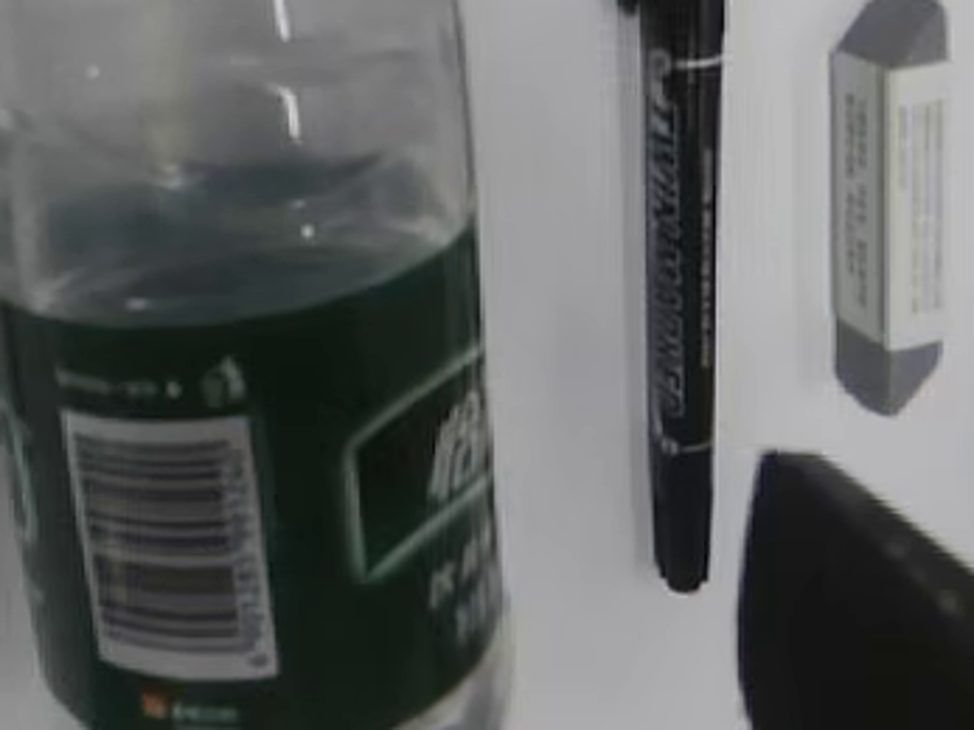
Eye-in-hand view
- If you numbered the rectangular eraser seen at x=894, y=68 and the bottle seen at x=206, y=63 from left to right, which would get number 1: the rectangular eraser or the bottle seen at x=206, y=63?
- The bottle.
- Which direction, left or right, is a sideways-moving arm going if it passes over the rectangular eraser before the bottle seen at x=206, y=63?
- Left.
